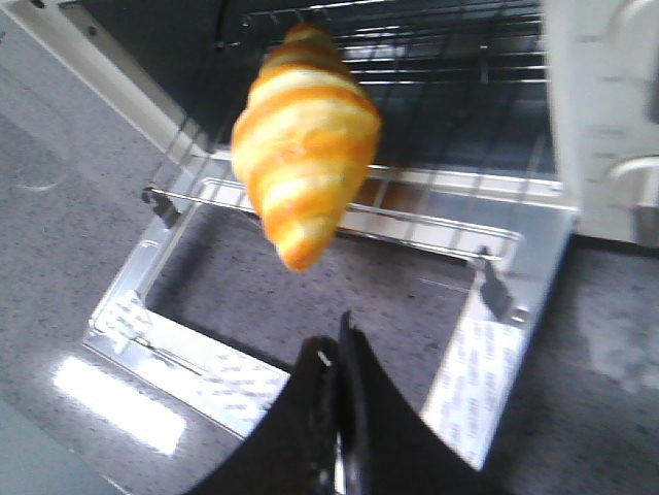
1. Depth order question: does the spot at <640, 84> come after the spot at <289, 90> going away from the camera? True or false?
false
2. The spot at <94, 335> — depth?
Close to 35.6 cm.
3. Checking: how far is the spot at <640, 84> from the spot at <610, 443>?
About 15.8 cm apart.
4. Which one is farther, camera-wise: the spot at <610, 443> or the spot at <153, 344>?
The spot at <153, 344> is farther.
